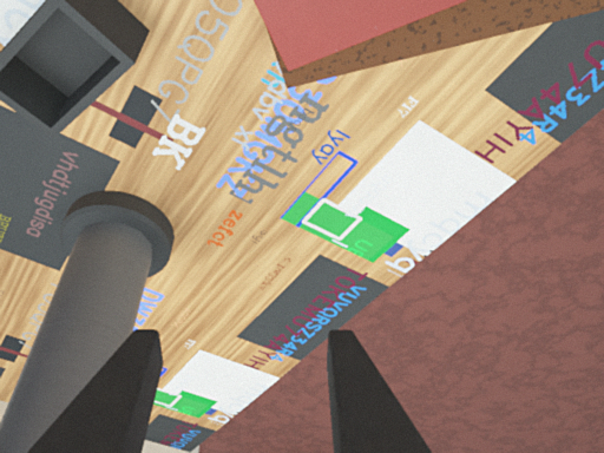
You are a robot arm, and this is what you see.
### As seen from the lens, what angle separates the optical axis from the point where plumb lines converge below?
44°

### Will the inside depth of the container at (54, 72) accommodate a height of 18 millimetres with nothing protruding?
Yes

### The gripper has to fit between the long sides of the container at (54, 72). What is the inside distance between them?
42 millimetres

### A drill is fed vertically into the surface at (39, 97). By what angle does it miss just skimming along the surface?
0°

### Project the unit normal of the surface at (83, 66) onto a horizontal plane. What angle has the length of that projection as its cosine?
90°

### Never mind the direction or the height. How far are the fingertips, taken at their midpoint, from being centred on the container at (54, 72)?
135 millimetres

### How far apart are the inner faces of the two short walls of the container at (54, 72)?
71 millimetres

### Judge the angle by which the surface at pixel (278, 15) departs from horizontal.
0°

